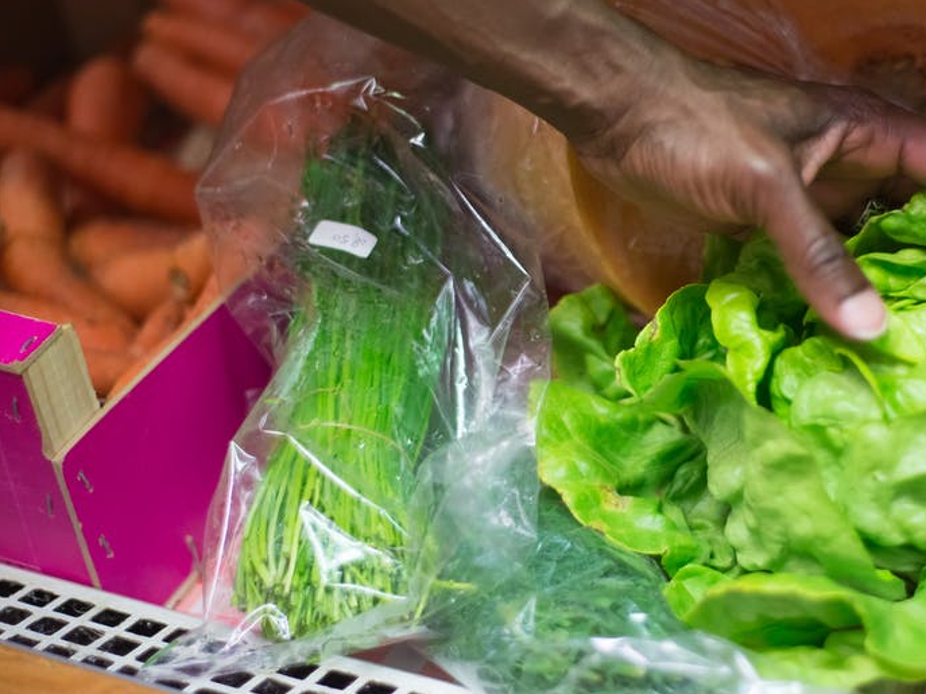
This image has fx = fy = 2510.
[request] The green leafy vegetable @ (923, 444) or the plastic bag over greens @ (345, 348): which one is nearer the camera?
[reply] green leafy vegetable
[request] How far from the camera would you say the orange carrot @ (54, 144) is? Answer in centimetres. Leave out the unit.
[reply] 108.3
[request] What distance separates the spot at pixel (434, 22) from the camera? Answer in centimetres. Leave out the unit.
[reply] 79.2
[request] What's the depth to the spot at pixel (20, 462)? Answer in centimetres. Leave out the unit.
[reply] 87.2
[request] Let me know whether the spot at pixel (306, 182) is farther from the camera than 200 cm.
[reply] No
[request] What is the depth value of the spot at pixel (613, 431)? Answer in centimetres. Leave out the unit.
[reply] 86.5
